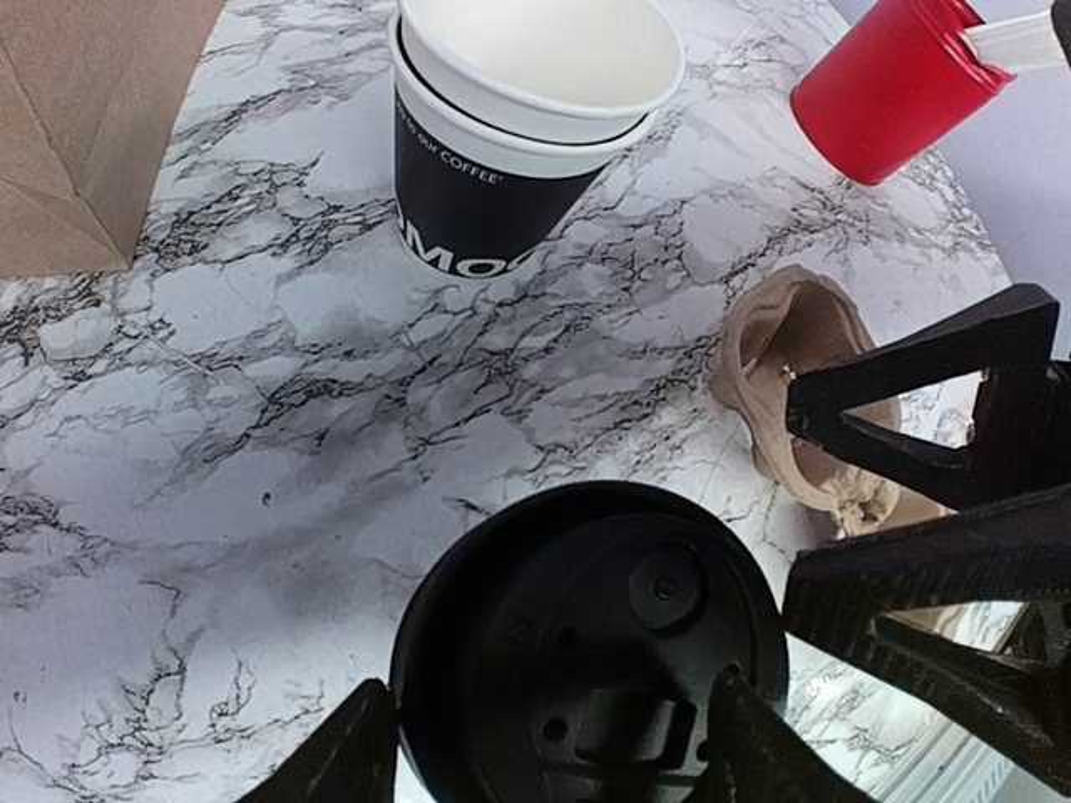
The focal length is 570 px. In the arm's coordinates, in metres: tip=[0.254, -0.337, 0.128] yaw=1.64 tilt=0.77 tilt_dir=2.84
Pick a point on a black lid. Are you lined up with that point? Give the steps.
Black lid: pixel (563, 644)
Where the gripper would land if lowered straight down: (551, 706)
Error right in the image: about 0.002 m
Error up in the image: about 0.012 m
Image right, in the arm's axes = (cos(yaw), sin(yaw)) = (cos(1.64), sin(1.64)) = (-0.069, 0.998)
Image up, in the arm's axes = (-sin(yaw), cos(yaw)) = (-0.998, -0.069)
Move = error right * image right + error up * image up = 0.002 * (-0.069, 0.998) + 0.012 * (-0.998, -0.069) = (-0.012, 0.001) m
New position = tip + move = (0.254, -0.337) + (-0.012, 0.001) = (0.242, -0.336) m
Distance to move = sqrt((-0.012)^2 + 0.001^2) = 0.012 m
Lined up (within 0.02 m)? 0.012 < 0.02, so yes
